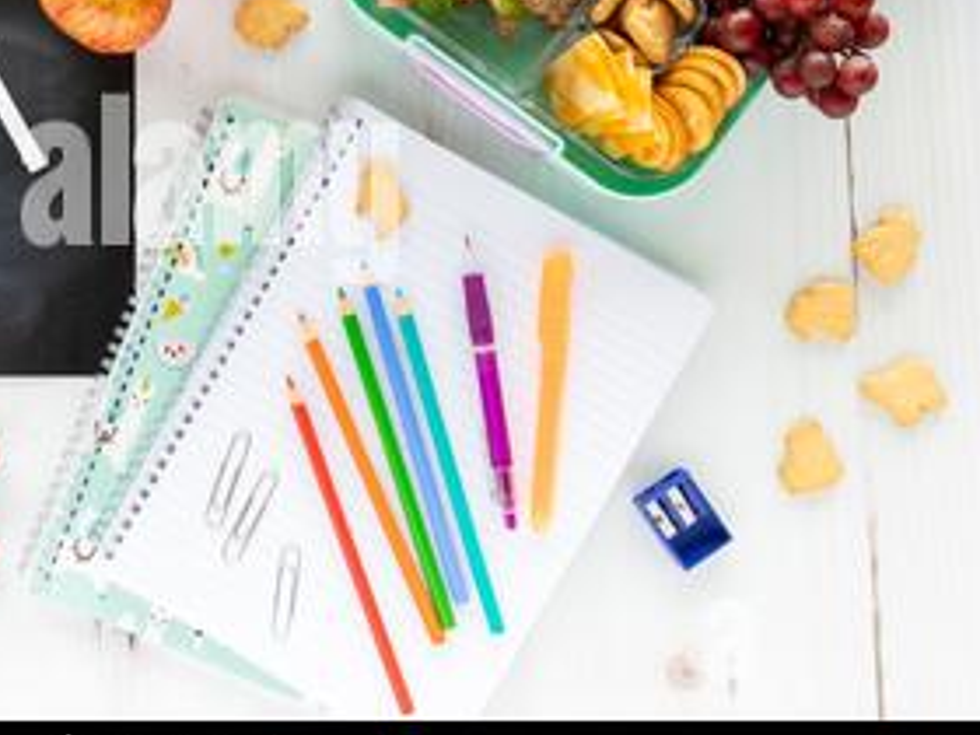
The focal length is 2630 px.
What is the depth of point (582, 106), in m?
1.178
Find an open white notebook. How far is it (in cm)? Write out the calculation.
Pixel: (264, 439)
Edges: (222, 642), (558, 215)
Size in pixels = sqrt((558 - 222)^2 + (642 - 215)^2) = 543 px
Physical size: about 26.3 cm
Distance = focal length * physical size / size in pixels = 2630 * 26.3 / 543 = 127.4 cm
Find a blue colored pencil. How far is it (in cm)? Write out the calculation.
Pixel: (449, 463)
Edges: (400, 292), (498, 631)
Size in pixels = sqrt((498 - 400)^2 + (631 - 292)^2) = 353 px
Physical size: about 17.1 cm
Distance = focal length * physical size / size in pixels = 2630 * 17.1 / 353 = 127.4 cm
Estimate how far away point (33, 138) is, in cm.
126.5
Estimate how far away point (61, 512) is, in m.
1.277
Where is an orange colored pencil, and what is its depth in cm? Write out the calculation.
Pixel: (351, 551)
Edges: (288, 379), (407, 712)
Size in pixels = sqrt((407 - 288)^2 + (712 - 379)^2) = 354 px
Physical size: about 17.1 cm
Distance = focal length * physical size / size in pixels = 2630 * 17.1 / 354 = 127.0 cm
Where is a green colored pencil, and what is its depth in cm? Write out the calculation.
Pixel: (397, 463)
Edges: (341, 292), (449, 628)
Size in pixels = sqrt((449 - 341)^2 + (628 - 292)^2) = 353 px
Physical size: about 17.1 cm
Distance = focal length * physical size / size in pixels = 2630 * 17.1 / 353 = 127.4 cm
